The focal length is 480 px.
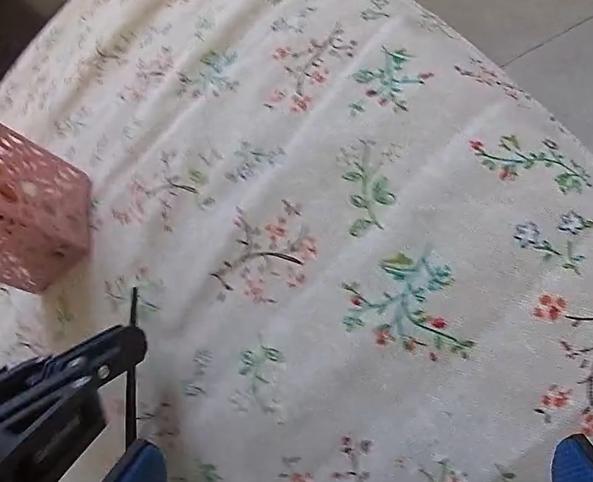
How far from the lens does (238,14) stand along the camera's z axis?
0.997 ft

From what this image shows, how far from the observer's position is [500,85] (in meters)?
0.205

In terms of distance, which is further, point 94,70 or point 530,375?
point 94,70

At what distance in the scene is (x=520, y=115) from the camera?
189 mm

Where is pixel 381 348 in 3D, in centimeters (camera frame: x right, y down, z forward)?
(3.3, 4.1, 18.1)

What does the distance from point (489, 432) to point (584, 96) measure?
0.432 m

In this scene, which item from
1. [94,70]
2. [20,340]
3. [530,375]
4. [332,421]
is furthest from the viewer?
[94,70]

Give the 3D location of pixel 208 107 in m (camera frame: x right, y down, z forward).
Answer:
(-0.054, -0.081, 0.284)

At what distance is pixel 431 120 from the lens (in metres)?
0.205

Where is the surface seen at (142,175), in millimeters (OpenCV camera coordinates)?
(-97, -43, 293)

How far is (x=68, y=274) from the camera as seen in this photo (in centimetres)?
30.5

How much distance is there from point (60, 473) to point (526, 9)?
63.3cm

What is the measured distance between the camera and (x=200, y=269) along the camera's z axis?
243 millimetres

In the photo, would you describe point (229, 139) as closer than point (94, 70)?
Yes

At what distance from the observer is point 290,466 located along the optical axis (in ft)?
0.596

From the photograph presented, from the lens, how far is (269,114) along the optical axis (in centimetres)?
25.6

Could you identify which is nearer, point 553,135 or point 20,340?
point 553,135

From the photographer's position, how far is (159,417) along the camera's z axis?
22.5 cm

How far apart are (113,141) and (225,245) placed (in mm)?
153

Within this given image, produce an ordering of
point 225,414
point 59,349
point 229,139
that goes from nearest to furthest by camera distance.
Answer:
point 225,414, point 229,139, point 59,349

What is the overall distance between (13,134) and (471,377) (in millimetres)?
300

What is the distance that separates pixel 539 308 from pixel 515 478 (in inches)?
2.42
